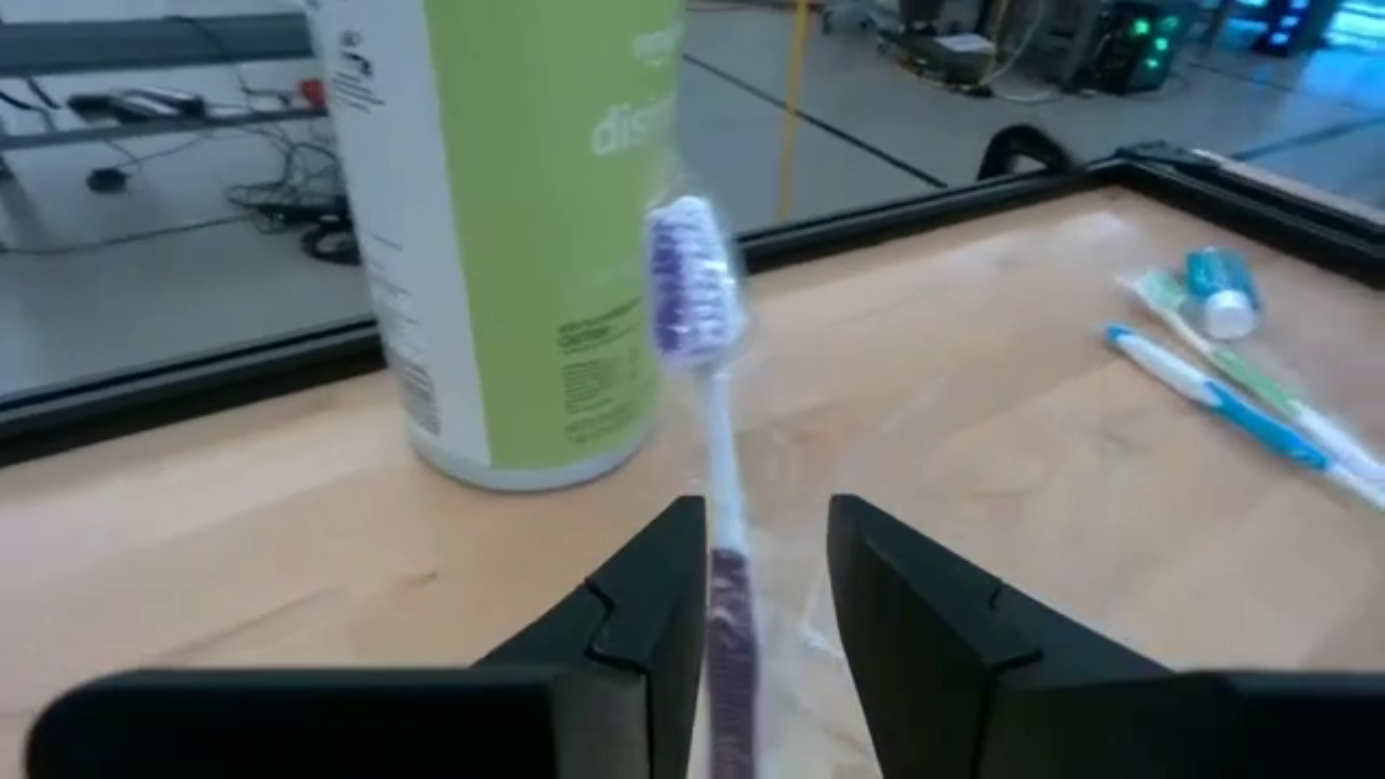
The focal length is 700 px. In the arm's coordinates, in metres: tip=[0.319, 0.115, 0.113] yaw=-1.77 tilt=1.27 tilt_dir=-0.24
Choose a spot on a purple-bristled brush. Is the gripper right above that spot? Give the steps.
Purple-bristled brush: at (697, 304)
Spot straight below the gripper: (736, 613)
Offset right in the image ≈ -0.013 m
Offset up in the image ≈ 0.028 m
Image right, in the arm's axes = (cos(yaw), sin(yaw)) = (cos(-1.77), sin(-1.77)) = (-0.198, -0.980)
Image up, in the arm's axes = (-sin(yaw), cos(yaw)) = (0.980, -0.198)
Move = offset right × image right + offset up × image up = -0.013 × (-0.198, -0.980) + 0.028 × (0.980, -0.198) = (0.030, 0.007) m
Target = tip + move = (0.319, 0.115) + (0.030, 0.007) = (0.349, 0.122) m
Length of the move = √(0.030² + 0.007²) = 0.031 m
Lined up (within 0.02 m)? 0.031 ≥ 0.02, so no
